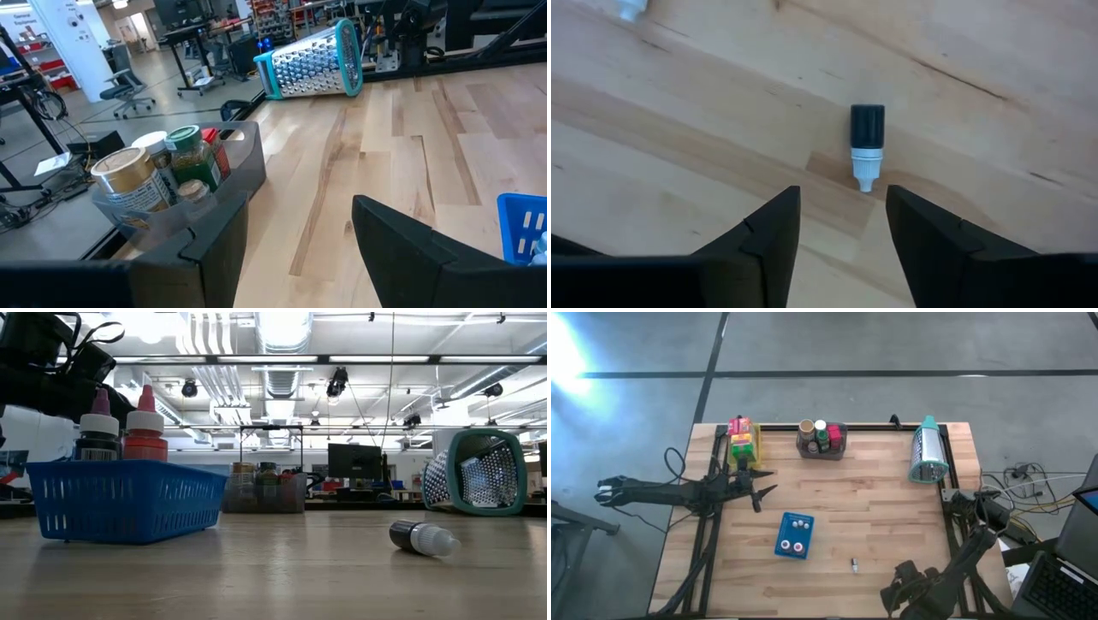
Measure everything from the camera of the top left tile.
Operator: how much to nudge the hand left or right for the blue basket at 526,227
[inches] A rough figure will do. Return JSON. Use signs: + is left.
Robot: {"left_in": -7}
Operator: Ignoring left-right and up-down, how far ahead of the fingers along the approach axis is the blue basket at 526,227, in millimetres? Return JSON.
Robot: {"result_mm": 84}
